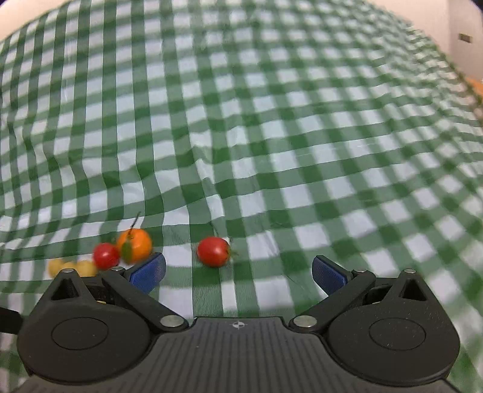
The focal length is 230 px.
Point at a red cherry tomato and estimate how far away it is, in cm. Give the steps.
Pixel: (213, 250)
Endpoints: (197, 252), (230, 252)
Span in the image = 230 - 197 = 33 px
Real span ~ 3.4 cm
Distance = focal length * real span / span in the image = 230 * 3.4 / 33 = 23.7 cm
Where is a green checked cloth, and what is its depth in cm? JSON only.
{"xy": [292, 130], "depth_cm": 32.7}
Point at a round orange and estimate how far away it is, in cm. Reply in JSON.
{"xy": [138, 238], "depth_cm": 22.0}
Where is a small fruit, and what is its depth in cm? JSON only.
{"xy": [86, 269], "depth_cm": 19.3}
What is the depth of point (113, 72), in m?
0.329
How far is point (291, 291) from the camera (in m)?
0.191
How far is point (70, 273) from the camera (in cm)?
7.3
